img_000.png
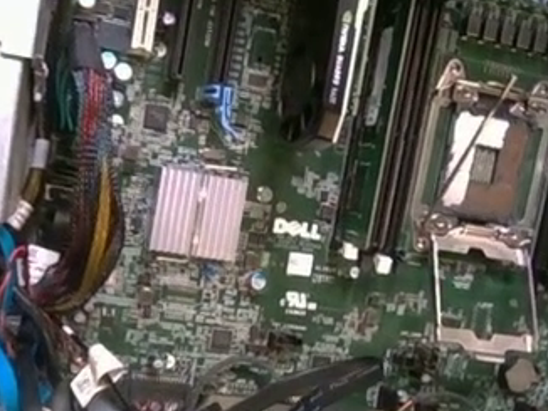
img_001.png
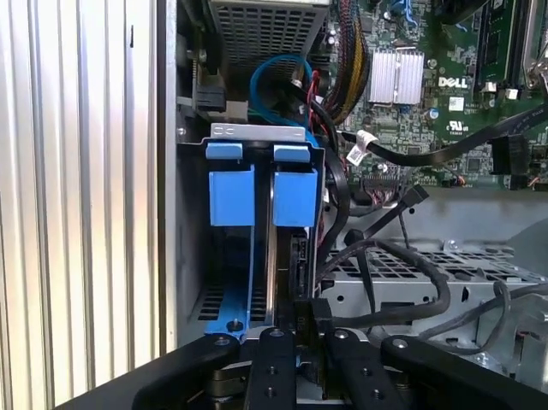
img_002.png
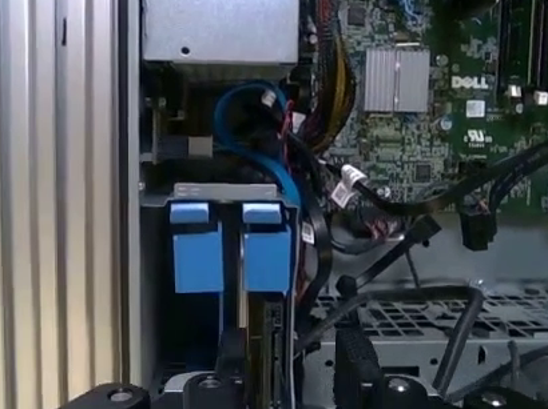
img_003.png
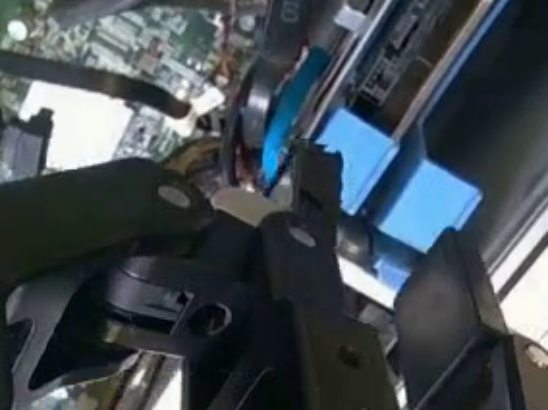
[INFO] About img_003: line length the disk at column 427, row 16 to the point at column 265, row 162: 8.7 cm
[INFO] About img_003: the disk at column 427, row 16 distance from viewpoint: 21.0 cm
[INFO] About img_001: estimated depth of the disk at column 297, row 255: 17.1 cm
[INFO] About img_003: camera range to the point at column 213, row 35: 34.9 cm
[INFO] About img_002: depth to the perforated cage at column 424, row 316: 34.6 cm
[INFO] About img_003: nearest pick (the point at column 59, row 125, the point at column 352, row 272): the point at column 352, row 272
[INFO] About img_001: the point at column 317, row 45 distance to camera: 27.8 cm
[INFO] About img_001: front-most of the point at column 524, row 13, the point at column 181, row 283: the point at column 181, row 283
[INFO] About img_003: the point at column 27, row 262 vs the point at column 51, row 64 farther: the point at column 51, row 64
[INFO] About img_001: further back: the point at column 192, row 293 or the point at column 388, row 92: the point at column 388, row 92
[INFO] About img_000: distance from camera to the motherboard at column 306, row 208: 35.0 cm
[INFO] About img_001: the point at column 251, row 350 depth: 11.4 cm
